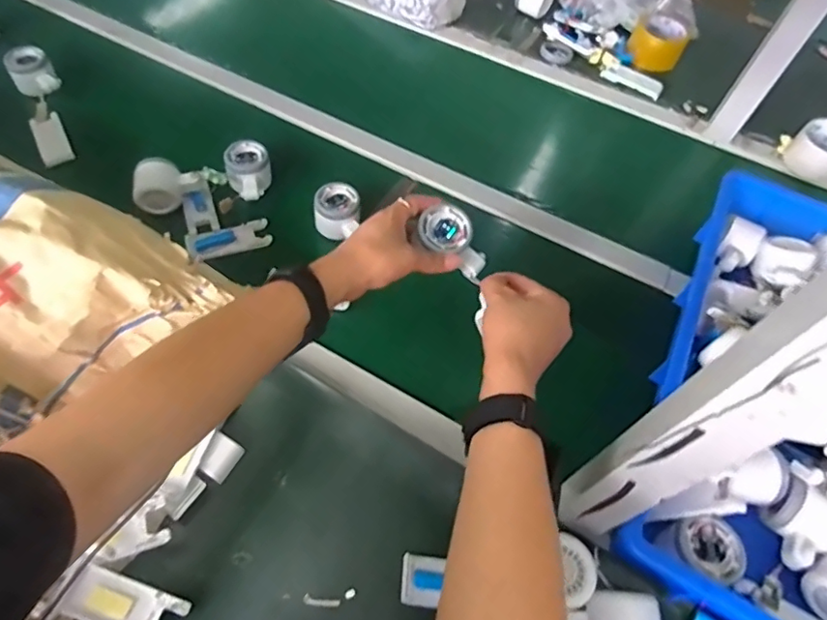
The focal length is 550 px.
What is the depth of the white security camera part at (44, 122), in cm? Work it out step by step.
Endpoints: (21, 45), (68, 162)
Actual span ≈ 18.9 cm
Span in the image = sqrt((68 - 21)^2 + (162 - 45)^2) = 126 px
Depth = focal length * actual span / span in the image = 550 * 18.9 / 126 = 82.5 cm
